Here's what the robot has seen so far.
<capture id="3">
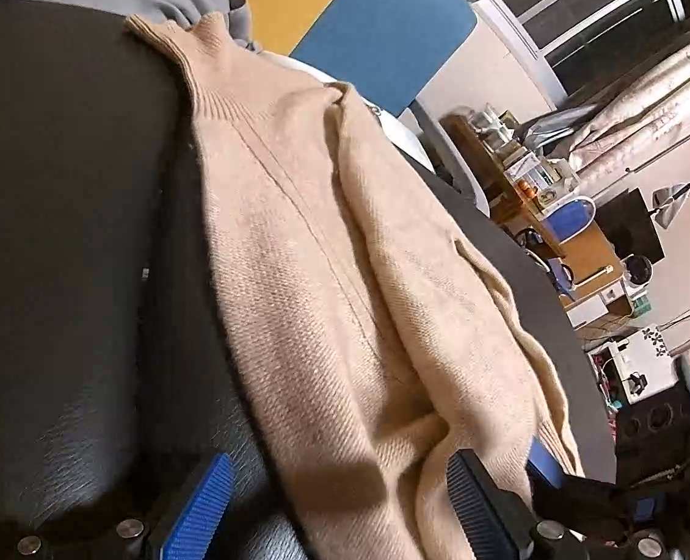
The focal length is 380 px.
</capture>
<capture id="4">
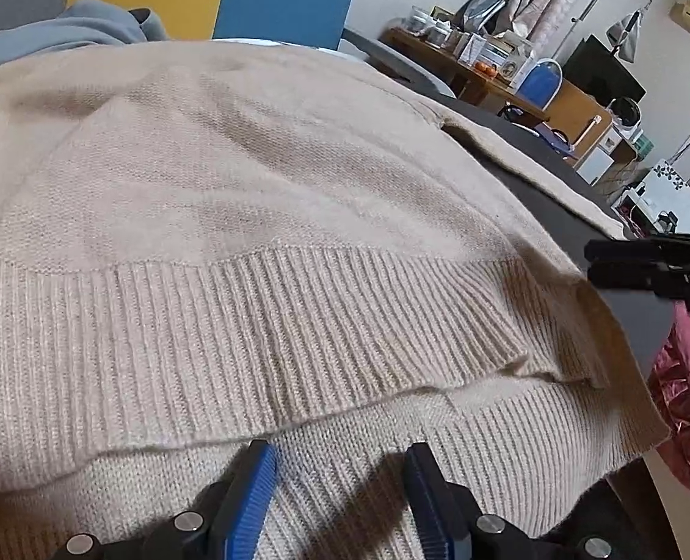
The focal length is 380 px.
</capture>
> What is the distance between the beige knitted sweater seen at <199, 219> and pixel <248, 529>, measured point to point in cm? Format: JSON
{"result_cm": 12.2}
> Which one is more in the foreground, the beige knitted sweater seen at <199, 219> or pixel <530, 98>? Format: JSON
{"result": "beige knitted sweater seen at <199, 219>"}
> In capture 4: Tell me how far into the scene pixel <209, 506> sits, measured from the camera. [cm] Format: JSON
{"result_cm": 7.8}
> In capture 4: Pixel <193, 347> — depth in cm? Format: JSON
{"result_cm": 11.2}
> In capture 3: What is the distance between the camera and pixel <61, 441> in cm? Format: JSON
{"result_cm": 8.5}
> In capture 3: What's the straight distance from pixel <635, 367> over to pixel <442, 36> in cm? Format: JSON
{"result_cm": 255.7}
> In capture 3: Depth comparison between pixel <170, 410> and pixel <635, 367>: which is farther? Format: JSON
{"result": "pixel <635, 367>"}
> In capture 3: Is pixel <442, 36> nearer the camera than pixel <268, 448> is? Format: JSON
{"result": false}
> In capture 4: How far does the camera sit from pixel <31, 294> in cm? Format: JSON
{"result_cm": 9.9}
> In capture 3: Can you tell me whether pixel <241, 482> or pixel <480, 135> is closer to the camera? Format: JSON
{"result": "pixel <241, 482>"}
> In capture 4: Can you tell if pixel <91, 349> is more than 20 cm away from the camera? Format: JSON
{"result": false}
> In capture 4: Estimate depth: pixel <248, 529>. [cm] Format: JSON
{"result_cm": 7.3}
